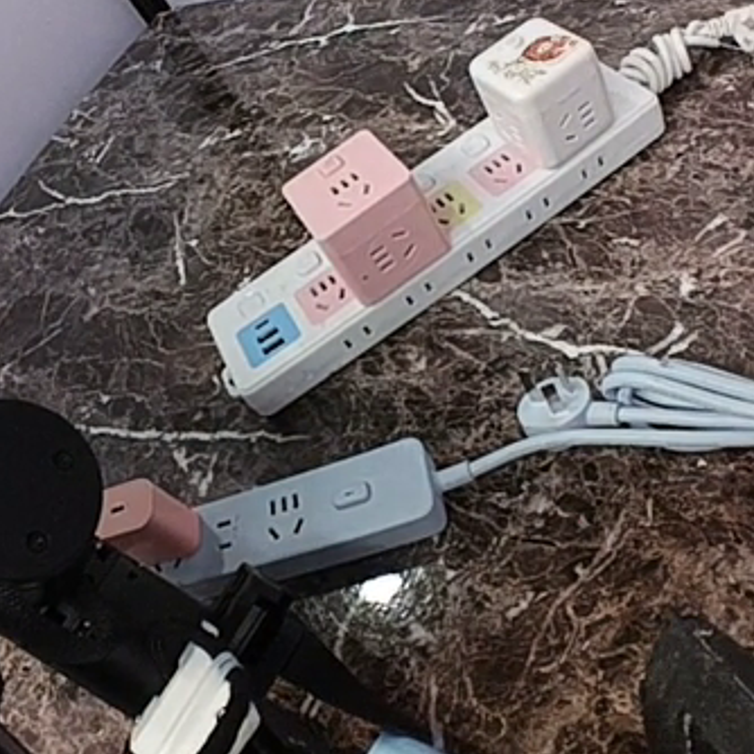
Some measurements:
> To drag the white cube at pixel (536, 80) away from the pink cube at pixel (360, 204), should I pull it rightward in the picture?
yes
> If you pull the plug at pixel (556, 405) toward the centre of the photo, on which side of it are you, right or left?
left
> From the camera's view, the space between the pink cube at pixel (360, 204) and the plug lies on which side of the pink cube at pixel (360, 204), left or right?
right
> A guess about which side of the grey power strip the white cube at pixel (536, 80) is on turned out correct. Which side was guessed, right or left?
right
